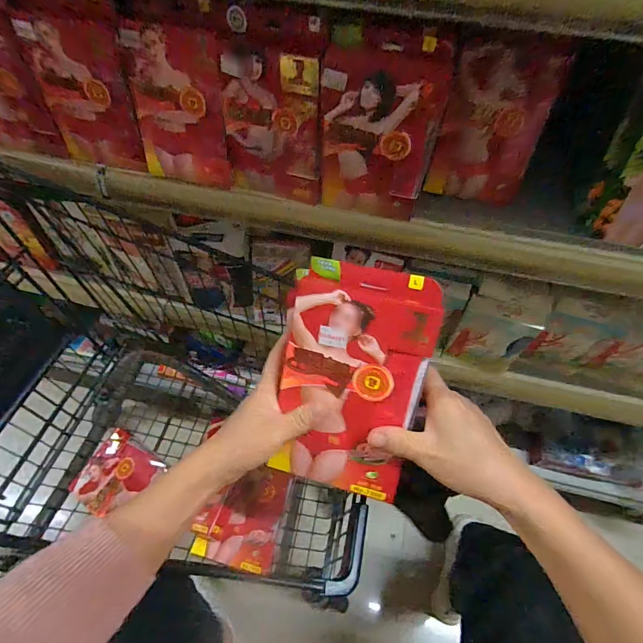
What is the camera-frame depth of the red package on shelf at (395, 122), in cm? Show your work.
Opposite edges: (387, 27), (387, 217)
Physical span across the view ≈ 20.2 cm
Span in the image = 217 − 27 = 190 px
Focal length ≈ 380 px
Distance = focal length × physical span / span in the image = 380 × 20.2 / 190 = 40.4 cm
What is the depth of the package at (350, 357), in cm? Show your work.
Opposite edges: (377, 268), (317, 482)
Physical span across the view ≈ 18.6 cm
Span in the image = √((377 − 317)² + (482 − 268)²) = 222 px
Distance = focal length × physical span / span in the image = 380 × 18.6 / 222 = 31.8 cm
